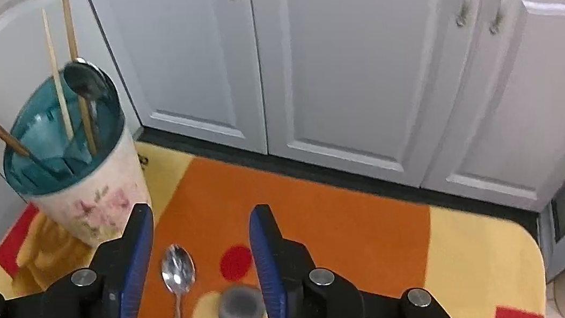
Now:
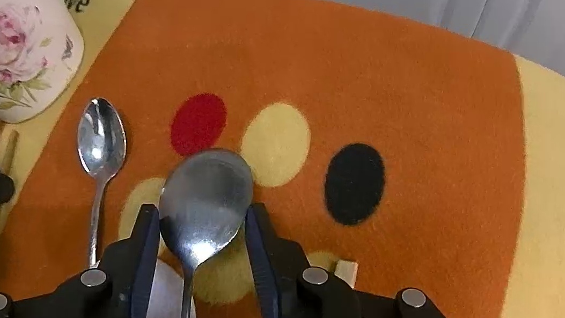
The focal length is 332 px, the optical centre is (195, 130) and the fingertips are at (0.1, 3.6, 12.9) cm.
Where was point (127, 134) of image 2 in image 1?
[194, 267]
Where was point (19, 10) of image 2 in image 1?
[129, 187]
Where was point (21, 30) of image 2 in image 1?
[127, 199]
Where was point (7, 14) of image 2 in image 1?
[123, 190]
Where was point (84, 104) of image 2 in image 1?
[164, 246]
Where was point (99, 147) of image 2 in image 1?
[176, 274]
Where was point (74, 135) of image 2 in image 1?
[159, 265]
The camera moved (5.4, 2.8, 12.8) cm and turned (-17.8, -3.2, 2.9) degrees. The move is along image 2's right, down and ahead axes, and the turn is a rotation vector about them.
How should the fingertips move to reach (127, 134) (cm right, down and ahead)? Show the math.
Match in image 1: (194, 267)
Lens distortion: small
Corrected for the turn = (194, 267) rotated by (17.8, 3.2, -2.9) degrees = (216, 156)
Parallax in x = 216 - 127 = 89 px
Pixels from centre = 216 - 195 = 21 px
Depth = (focal length * move right - pixels from centre * move ahead) / parallax = (332 * 5.4 - 21 * 12.8) / 89 = (1792.8 - 268.8) / 89 = 1524 / 89 = 17.1 cm
Right of the camera = (x - centre x) * depth / focal length = (127 - 195) * 17.1 / 332 = -3.5 cm
Down from the camera = (y - centre y) * depth / focal length = (134 - 130) * 17.1 / 332 = 0.2 cm
Offset = (right, down, depth) - fingertips = (-3.5, 0.2, 17.1) - (0.1, 3.6, 12.9) = (-3.6, -3.4, 4.2) cm
Would closing now pinch that exact spot? no
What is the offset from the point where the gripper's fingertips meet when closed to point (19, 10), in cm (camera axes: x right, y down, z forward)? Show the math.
Match in image 1: (129, 187)
Lens distortion: too large to triangulate
Estimated depth: about 15.2 cm
Right of the camera: about -9.5 cm
Down from the camera: about -6.5 cm
Offset = (right, down, depth) - fingertips = (-9.5, -6.5, 15.2) - (0.1, 3.6, 12.9) = (-9.6, -10.1, 2.3) cm
Would closing now pinch that exact spot? no
